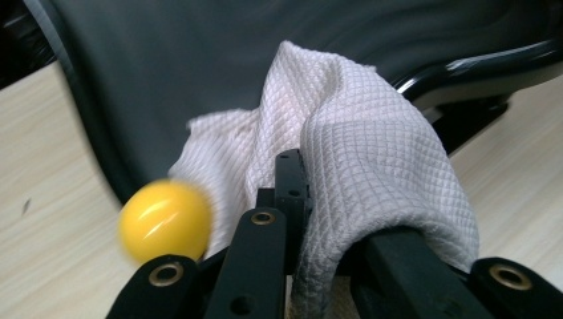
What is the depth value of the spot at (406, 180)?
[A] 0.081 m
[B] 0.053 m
A
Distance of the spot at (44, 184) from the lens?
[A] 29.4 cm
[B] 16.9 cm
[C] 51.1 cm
A
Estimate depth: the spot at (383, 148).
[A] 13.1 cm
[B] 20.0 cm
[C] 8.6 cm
C
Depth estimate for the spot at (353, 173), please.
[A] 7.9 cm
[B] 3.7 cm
A
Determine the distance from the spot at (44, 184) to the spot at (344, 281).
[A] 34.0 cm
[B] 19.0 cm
A
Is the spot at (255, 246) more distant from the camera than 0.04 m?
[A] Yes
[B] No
A
